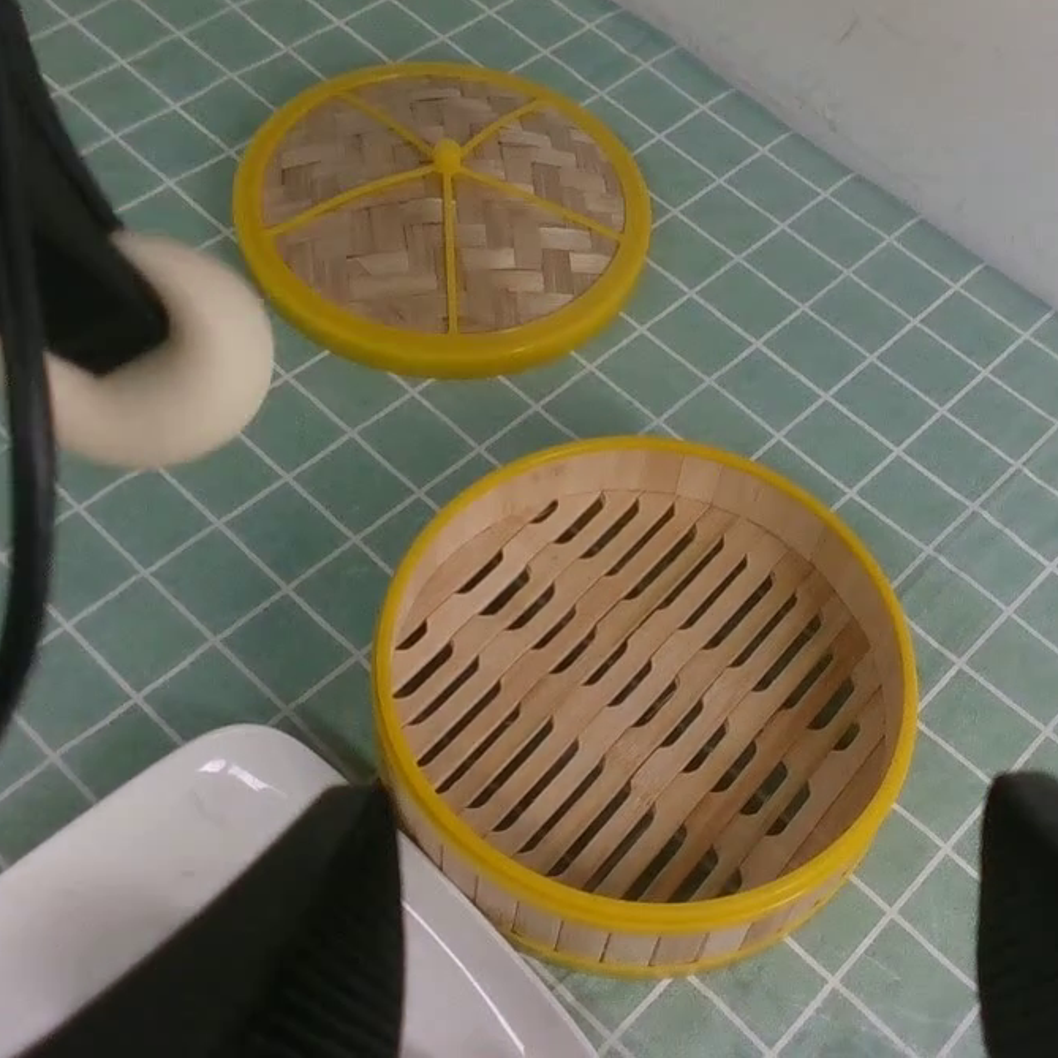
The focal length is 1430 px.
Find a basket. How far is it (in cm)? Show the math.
Location: (642, 693)
Edges: (459, 497), (828, 903)
Span in pixels = sqrt((828 - 459)**2 + (903 - 497)**2) = 549 px
Physical span ~ 22.8 cm
Depth = focal length * physical span / span in pixels = 1430 * 22.8 / 549 = 59.4 cm
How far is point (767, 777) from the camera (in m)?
0.60
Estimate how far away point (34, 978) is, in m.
0.54
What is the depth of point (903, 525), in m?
0.71
